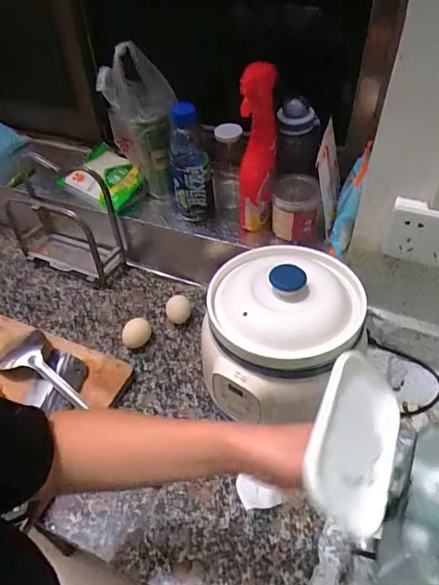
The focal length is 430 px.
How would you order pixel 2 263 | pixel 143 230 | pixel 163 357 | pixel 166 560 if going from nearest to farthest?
pixel 166 560 < pixel 163 357 < pixel 143 230 < pixel 2 263

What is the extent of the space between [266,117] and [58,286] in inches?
20.93

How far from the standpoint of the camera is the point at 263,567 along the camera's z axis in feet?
1.740

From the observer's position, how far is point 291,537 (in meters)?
0.552

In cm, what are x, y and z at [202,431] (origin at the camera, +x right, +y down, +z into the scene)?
(-1.5, 11.8, 36.3)

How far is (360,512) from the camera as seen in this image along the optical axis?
28.3 centimetres

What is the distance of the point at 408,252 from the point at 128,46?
54.5 centimetres

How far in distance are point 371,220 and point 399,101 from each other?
0.563 feet

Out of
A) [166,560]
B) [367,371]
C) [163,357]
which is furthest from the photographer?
[163,357]

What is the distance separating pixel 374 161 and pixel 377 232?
0.106 m

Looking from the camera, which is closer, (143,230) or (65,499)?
(65,499)

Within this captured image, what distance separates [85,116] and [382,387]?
3.069 ft

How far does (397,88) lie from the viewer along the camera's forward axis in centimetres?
48.6

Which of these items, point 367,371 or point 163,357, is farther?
point 163,357

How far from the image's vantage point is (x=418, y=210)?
1.819 ft

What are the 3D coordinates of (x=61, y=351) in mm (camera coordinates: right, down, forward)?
(-272, 102, 737)

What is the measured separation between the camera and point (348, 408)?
31.0 cm

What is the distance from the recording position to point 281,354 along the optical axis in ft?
1.688

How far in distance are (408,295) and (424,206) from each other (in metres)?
0.177

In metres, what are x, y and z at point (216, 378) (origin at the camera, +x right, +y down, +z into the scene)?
(-0.004, 0.115, 0.568)

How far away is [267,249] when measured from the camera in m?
0.644

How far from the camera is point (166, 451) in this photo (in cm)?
37.4

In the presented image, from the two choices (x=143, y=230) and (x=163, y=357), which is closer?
(x=163, y=357)
